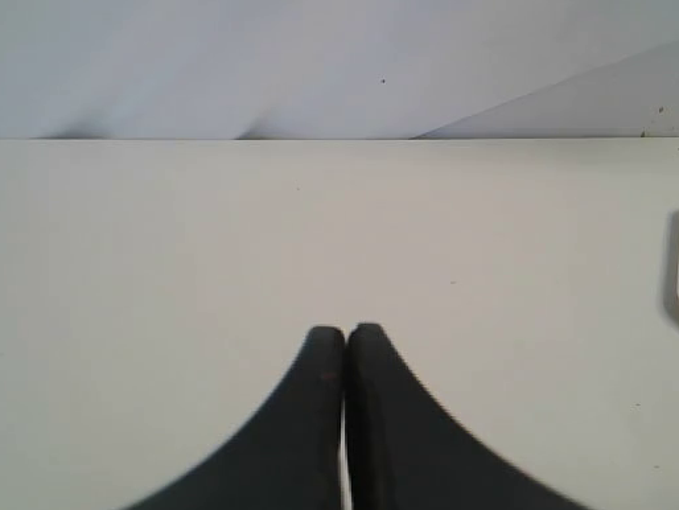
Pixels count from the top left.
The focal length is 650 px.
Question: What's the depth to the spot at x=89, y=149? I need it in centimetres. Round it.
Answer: About 70 centimetres.

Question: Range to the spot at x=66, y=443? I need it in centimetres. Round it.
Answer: About 36 centimetres.

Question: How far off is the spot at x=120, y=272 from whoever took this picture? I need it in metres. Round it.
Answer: About 0.50 metres.

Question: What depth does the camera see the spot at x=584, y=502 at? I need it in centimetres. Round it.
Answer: About 33 centimetres.

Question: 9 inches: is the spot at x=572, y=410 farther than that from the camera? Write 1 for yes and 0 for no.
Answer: 1

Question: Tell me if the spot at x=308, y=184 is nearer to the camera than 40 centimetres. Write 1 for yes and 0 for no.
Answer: 0

